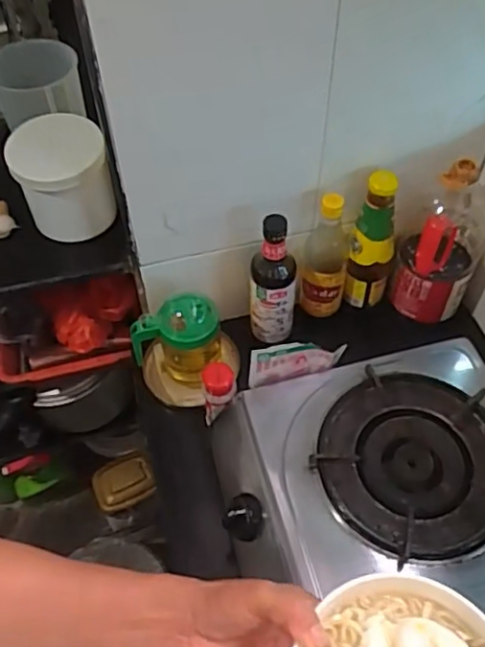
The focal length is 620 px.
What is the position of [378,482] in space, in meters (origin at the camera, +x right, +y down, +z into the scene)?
(0.162, 0.189, 0.745)

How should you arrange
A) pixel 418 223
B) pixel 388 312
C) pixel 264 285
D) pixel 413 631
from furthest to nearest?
pixel 388 312 → pixel 418 223 → pixel 264 285 → pixel 413 631

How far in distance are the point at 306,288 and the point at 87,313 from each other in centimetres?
36.0

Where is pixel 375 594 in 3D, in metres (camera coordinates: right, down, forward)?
(0.095, 0.193, 0.448)

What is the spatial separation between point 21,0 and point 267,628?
1237 mm

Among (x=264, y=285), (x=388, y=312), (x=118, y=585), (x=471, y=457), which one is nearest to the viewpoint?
(x=118, y=585)

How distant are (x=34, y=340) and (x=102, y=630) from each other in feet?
2.327

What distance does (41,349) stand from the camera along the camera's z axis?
104.5 centimetres

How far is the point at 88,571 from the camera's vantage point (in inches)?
18.47

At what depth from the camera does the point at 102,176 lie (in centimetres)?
81.4

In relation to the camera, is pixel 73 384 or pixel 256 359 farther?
pixel 73 384

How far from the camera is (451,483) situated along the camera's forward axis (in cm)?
74.0

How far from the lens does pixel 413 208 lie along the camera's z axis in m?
0.920

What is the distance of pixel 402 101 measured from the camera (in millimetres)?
800

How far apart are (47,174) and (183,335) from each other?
0.273 m

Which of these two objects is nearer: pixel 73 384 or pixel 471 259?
pixel 471 259

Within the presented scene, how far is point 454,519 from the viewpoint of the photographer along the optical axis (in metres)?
0.710

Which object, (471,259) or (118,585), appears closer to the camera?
(118,585)

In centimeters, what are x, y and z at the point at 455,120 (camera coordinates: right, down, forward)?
(28.6, -27.2, 81.4)

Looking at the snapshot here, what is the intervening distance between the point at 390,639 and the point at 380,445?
0.371m

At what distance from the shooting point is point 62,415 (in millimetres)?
1300

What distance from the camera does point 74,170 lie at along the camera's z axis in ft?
2.607

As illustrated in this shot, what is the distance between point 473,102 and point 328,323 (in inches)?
18.23
